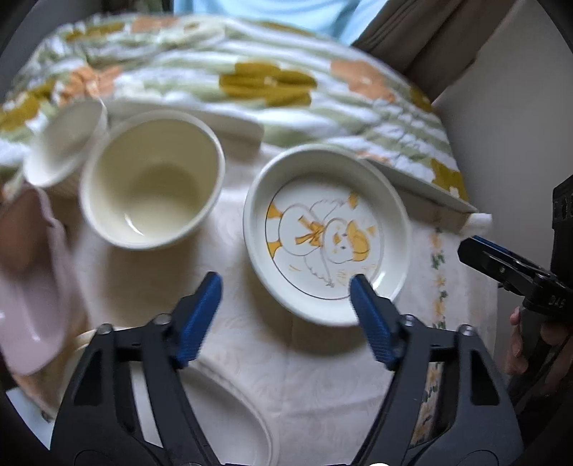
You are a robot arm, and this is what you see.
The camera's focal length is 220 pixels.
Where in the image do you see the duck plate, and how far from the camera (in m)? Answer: (326, 237), 0.217 m
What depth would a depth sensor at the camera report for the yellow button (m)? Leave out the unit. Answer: yellow button not found
